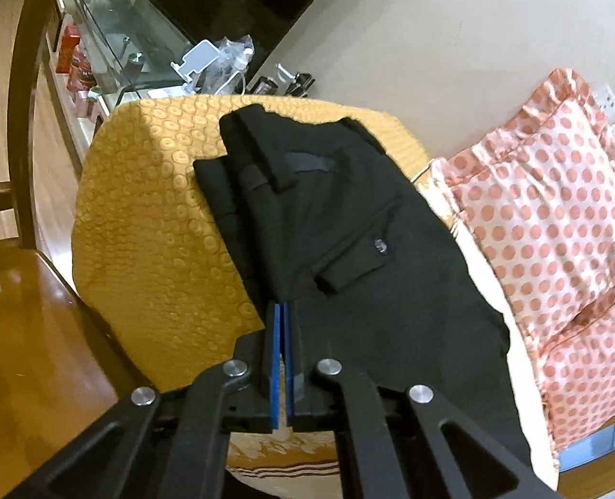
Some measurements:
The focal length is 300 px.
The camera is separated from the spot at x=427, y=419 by 2.2 inches.
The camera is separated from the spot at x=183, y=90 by 22.1 inches.
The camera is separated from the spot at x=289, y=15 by 18.9 inches.
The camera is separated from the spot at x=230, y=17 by 21.1 inches.
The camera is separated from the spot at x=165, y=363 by 10.3 inches.
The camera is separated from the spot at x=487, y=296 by 15.5 inches.
